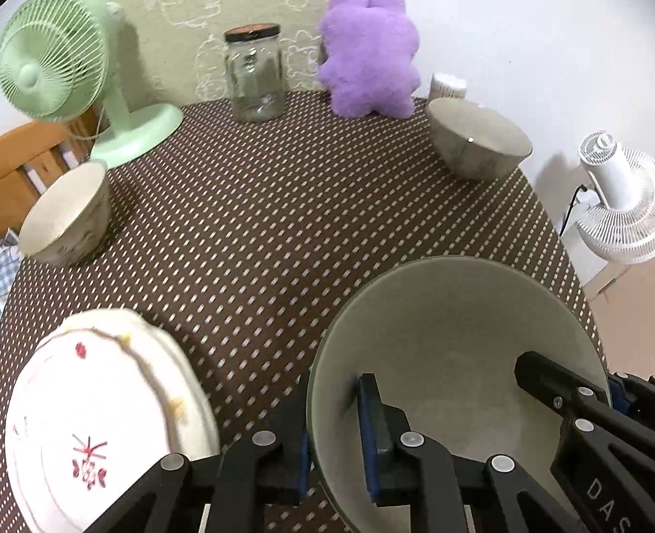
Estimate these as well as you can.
[request] Is the purple plush located at x=367, y=50 or is pixel x=161, y=379 the farther one from the camera?
[reply] The farther one is the purple plush located at x=367, y=50.
[request] Camera distance of the dotted brown tablecloth located at x=260, y=206 (cm)?
[reply] Approximately 28 cm.
[request] Is it pixel x=262, y=480 or pixel x=243, y=162 that's farther from the camera?
[reply] Pixel x=243, y=162 is more distant.
